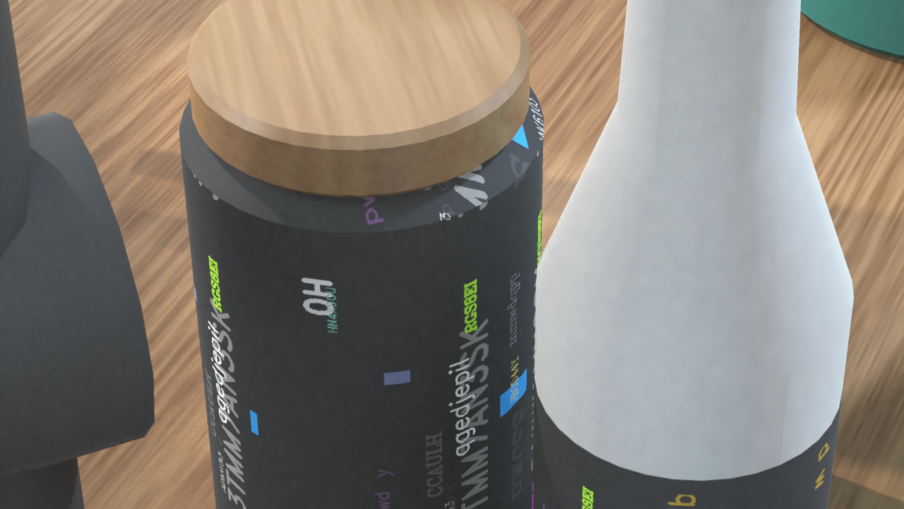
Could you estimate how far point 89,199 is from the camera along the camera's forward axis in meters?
0.405

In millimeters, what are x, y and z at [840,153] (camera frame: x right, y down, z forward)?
(120, -31, 708)

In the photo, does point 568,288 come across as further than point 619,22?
No

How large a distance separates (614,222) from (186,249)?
283mm

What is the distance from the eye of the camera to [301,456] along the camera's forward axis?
49.9 cm

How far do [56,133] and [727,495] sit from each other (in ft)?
0.462

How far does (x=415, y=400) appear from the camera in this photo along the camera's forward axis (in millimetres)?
488

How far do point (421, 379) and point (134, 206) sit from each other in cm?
22.6

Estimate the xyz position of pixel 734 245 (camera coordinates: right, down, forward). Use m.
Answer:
(0.050, -0.002, 0.403)

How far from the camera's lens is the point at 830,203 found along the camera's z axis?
2.254 feet

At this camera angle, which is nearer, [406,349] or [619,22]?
[406,349]

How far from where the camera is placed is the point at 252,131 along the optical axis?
0.455 metres

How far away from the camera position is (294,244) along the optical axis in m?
0.463

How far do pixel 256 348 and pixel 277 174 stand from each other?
0.046 m

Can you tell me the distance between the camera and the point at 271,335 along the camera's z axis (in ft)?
1.579

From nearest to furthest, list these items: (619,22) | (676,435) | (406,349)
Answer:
(676,435) → (406,349) → (619,22)

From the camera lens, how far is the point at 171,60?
0.753m

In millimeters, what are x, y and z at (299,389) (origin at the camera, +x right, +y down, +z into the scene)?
(-33, 29, 487)

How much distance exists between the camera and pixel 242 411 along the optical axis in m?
0.503

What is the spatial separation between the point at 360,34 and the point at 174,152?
24.1 centimetres

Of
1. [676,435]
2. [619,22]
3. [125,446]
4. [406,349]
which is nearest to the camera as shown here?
[676,435]

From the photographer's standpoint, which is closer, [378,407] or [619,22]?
[378,407]

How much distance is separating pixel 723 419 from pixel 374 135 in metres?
0.091
